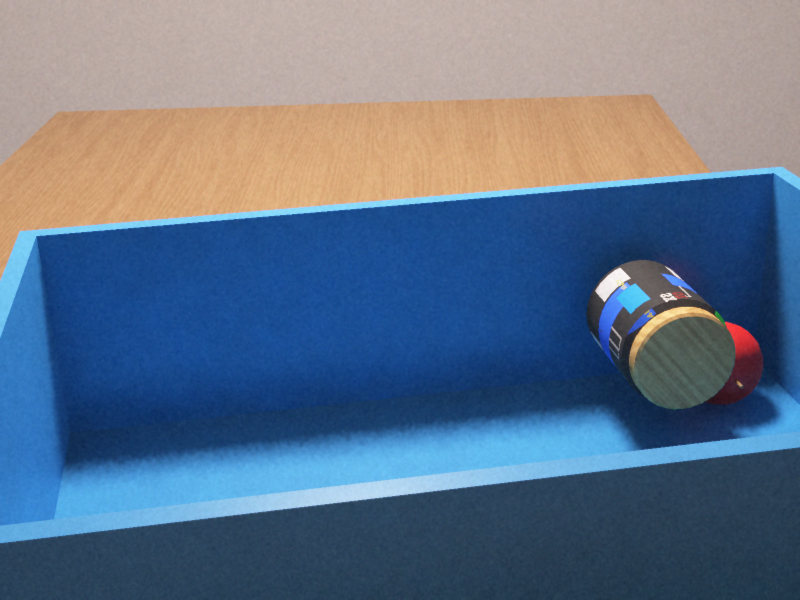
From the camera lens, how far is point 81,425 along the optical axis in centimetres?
90.6

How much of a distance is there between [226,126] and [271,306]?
2.938ft

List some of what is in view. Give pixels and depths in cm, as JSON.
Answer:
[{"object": "jar", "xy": [661, 334], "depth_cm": 80.4}]

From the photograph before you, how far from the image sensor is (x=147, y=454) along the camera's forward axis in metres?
0.874

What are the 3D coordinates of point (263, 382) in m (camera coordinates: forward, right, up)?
(0.917, -0.109, -0.066)

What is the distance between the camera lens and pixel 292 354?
35.88 inches

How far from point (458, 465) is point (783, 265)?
0.310m

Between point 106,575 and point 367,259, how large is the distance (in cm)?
42.3

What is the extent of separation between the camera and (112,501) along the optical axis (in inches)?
32.20

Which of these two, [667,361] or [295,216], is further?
[295,216]

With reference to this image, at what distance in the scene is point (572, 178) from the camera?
4.770 feet

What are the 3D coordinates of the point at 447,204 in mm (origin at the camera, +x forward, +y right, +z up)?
(882, 37, 73)

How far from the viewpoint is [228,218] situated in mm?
860

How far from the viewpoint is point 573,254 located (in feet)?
3.006

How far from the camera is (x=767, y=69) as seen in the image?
10.978 feet

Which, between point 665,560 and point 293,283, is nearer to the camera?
point 665,560

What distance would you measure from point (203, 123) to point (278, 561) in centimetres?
131.2

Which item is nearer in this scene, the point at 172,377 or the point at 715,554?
the point at 715,554
